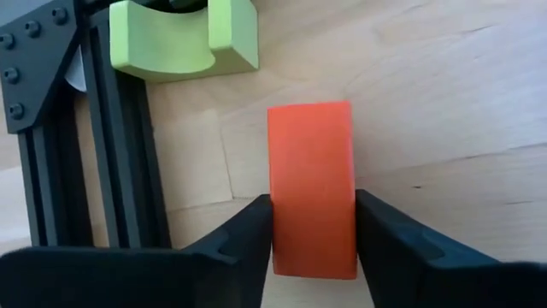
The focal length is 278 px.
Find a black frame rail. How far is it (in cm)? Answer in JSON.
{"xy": [120, 154], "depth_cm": 14.0}
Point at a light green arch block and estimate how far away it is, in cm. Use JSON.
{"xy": [185, 39], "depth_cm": 13.3}
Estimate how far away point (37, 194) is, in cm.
15.7
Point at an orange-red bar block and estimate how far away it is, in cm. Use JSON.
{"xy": [312, 185], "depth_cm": 9.5}
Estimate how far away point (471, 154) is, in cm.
11.2
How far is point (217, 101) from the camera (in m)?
0.147
